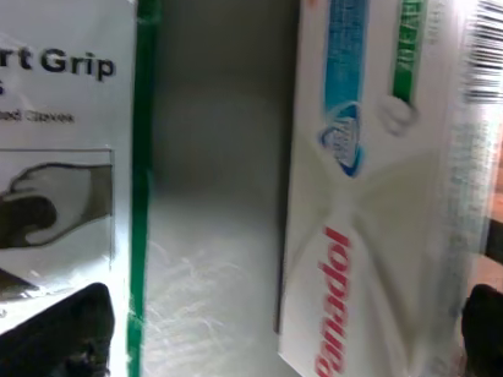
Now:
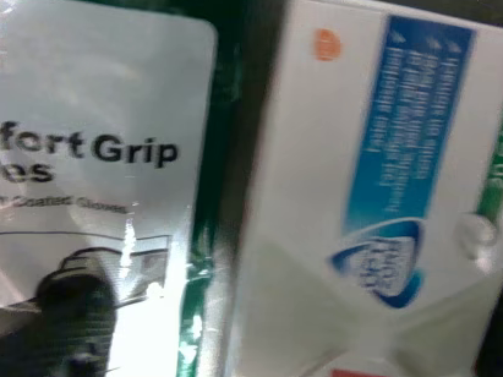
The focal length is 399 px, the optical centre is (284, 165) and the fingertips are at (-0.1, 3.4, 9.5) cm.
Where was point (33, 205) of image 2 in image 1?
out of view
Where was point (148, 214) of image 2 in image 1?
[92, 127]
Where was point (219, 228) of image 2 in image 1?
[155, 141]
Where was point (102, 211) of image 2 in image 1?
[51, 122]
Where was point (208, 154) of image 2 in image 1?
[139, 71]
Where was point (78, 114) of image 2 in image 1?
[24, 31]
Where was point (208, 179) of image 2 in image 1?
[140, 94]
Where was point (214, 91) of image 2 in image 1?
[139, 13]
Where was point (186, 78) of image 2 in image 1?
[114, 1]
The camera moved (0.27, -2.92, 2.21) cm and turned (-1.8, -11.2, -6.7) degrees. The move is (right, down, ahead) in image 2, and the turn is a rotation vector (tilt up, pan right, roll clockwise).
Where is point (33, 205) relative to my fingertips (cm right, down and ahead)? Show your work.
Match in image 1: out of view, so can't triangulate
Estimated depth ~ 8.0 cm
Right of the camera = (x - centre x) * depth / focal length = (33 - 284) * 8.0 / 399 = -5.0 cm
Down from the camera = (y - centre y) * depth / focal length = (205 - 165) * 8.0 / 399 = 0.8 cm
Offset = (right, down, depth) - fingertips = (-5.0, 0.8, 8.0) - (-0.1, 3.4, 9.5) = (-4.9, -2.6, -1.5) cm
Between the fingers? no
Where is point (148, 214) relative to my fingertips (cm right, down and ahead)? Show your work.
Match in image 1: (92, 127)
Lens distortion: small
Without the rotation = (92, 127) rotated by (1.8, 11.2, 6.7) degrees = (186, 101)
Disparity in y = 101 - 214 = -113 px
Pixels from centre = 101 - 165 = -64 px
Depth = (focal length * move down - pixels from centre * move ahead) / disparity = (399 * (-2.92) - (-64) * 2.21) / (-113) = (-1165.08 - (-141.44)) / (-113) = -1023.64 / (-113) = 9.1 cm
Right of the camera = (x - centre x) * depth / focal length = (148 - 284) * 9.1 / 399 = -3.1 cm
Down from the camera = (y - centre y) * depth / focal length = (214 - 165) * 9.1 / 399 = 1.1 cm
Offset = (right, down, depth) - fingertips = (-3.1, 1.1, 9.1) - (-0.1, 3.4, 9.5) = (-3.0, -2.3, -0.4) cm
Between the fingers? no
